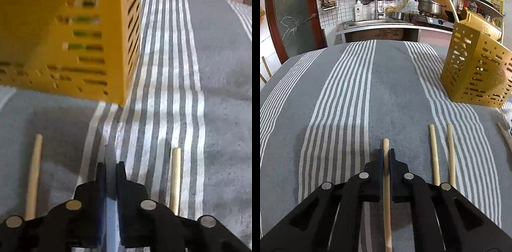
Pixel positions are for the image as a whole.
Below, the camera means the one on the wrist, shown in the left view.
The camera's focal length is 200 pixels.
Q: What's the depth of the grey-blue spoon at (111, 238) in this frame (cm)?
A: roughly 10.1 centimeters
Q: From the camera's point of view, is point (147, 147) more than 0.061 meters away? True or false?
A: true
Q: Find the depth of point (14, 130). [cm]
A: roughly 14.7 centimeters
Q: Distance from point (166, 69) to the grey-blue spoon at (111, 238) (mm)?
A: roughly 155 millimeters
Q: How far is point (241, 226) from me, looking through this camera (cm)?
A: roughly 10.6 centimeters
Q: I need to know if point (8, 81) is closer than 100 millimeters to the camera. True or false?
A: false
